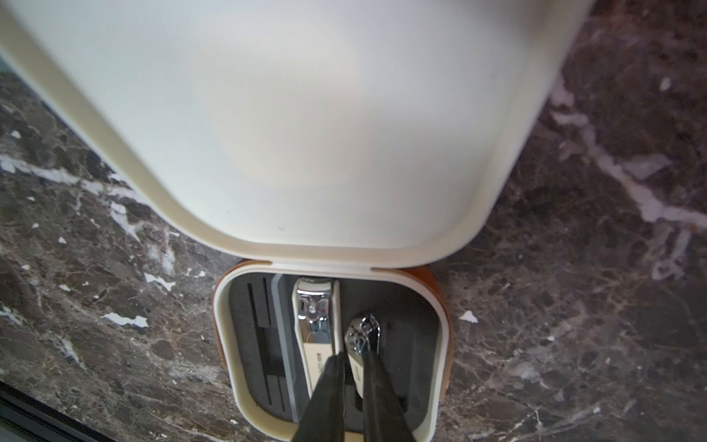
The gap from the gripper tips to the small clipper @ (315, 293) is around 30 millimetres.
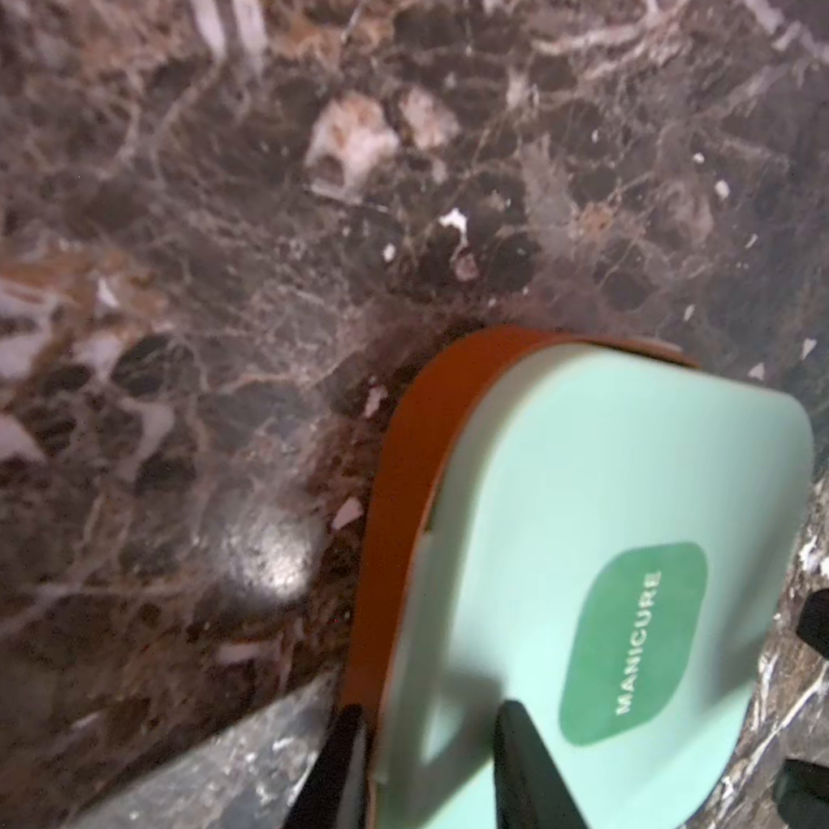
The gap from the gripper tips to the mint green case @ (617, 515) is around 49 millimetres.
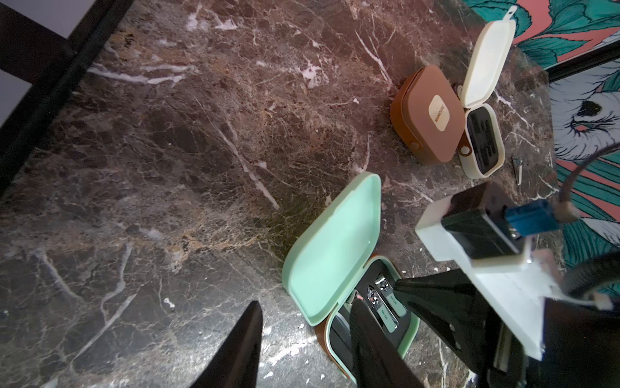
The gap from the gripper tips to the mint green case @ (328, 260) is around 74 millimetres.
